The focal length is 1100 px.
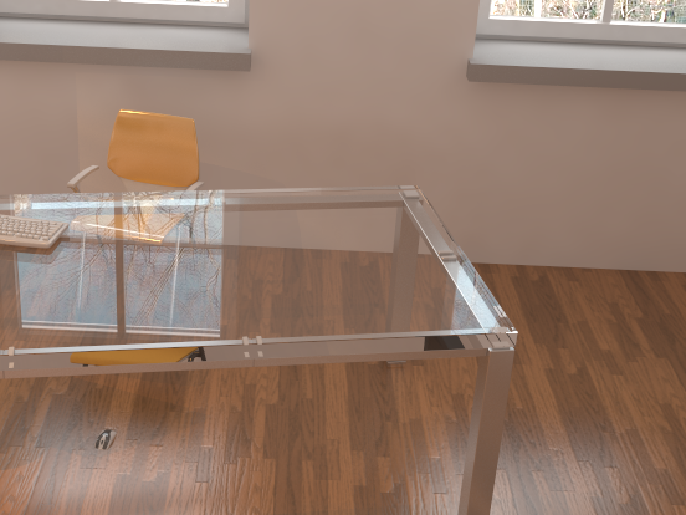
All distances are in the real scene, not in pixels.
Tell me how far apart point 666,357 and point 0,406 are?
8.80ft

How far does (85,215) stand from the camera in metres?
3.77

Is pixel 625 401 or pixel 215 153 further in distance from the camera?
pixel 215 153

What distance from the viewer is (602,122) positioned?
5.03 meters

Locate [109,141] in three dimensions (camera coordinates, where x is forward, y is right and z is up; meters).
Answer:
(5.00, -1.07, 0.53)

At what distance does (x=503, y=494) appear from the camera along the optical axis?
12.4ft

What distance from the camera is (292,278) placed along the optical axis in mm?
3459

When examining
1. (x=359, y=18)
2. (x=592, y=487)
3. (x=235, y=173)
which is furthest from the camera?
(x=235, y=173)

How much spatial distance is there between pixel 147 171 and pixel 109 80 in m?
0.58

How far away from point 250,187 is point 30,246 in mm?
1729

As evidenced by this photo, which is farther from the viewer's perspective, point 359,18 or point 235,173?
point 235,173

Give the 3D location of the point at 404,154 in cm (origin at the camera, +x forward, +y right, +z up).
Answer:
(507, 28, 47)

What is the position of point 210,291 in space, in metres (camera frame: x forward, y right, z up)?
(3.34, -0.40, -0.10)

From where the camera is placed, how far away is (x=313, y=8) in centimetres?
475

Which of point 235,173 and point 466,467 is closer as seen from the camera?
point 466,467

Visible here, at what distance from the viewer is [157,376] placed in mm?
4259

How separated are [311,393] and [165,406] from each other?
0.56 metres

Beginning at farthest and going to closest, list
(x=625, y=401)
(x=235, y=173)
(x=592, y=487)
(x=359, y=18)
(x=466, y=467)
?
1. (x=235, y=173)
2. (x=359, y=18)
3. (x=625, y=401)
4. (x=592, y=487)
5. (x=466, y=467)

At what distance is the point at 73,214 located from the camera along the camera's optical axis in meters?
3.77

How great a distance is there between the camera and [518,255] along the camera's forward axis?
210 inches

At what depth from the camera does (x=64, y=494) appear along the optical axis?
142 inches

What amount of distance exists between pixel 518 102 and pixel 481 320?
75.9 inches

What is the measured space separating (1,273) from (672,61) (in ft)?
10.4
